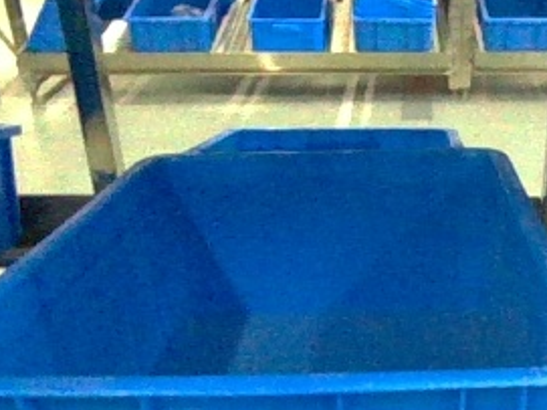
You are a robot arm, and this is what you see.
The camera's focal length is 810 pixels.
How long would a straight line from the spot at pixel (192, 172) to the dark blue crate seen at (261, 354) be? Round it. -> 18 cm
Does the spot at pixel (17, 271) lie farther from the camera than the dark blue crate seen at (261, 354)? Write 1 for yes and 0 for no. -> 0
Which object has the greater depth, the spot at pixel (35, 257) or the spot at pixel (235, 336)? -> the spot at pixel (235, 336)
